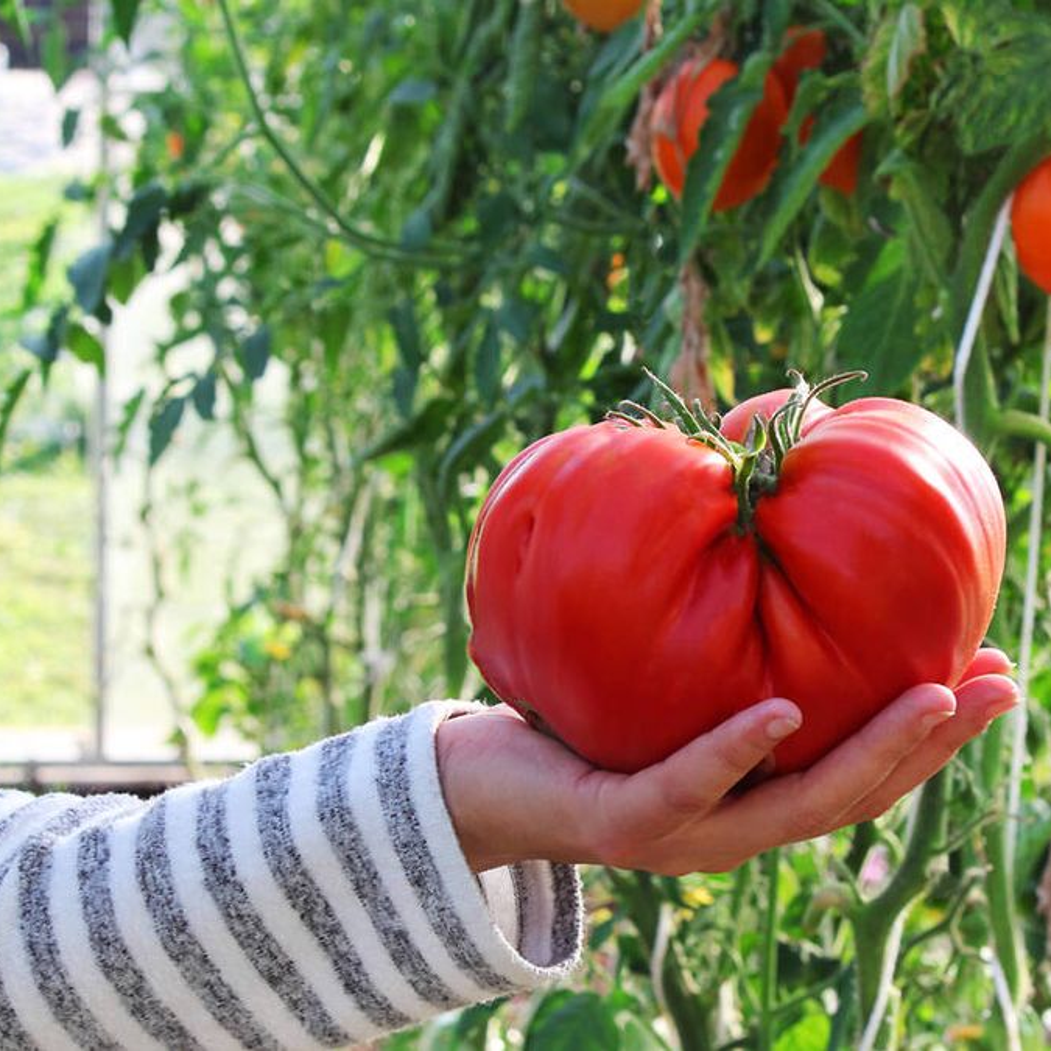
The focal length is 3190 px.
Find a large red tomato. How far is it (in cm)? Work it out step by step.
Position in the image: (731, 576)
Endpoints: (474, 614), (1000, 536)
Span in pixels = √((1000 − 474)² + (614 − 536)²) = 532 px
True span ≈ 15.0 cm
Distance = focal length × true span ÷ span in pixels = 3190 × 15.0 ÷ 532 = 89.9 cm
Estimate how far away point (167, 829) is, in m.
1.019
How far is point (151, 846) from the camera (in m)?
1.018
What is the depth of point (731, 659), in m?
0.892
